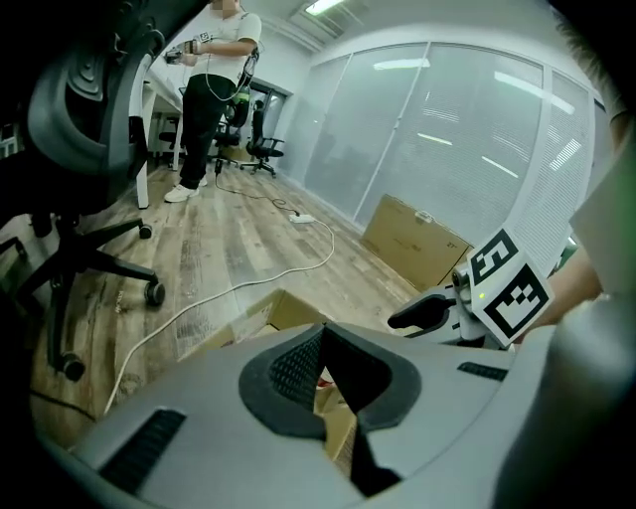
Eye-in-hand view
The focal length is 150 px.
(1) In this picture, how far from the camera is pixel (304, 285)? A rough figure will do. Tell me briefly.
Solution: Maybe 25 inches.
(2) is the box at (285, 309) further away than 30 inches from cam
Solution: nope
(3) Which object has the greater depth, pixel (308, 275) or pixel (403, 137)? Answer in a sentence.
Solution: Pixel (403, 137), it's more distant.
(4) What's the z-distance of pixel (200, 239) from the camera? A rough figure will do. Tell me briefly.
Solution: Around 23 inches.
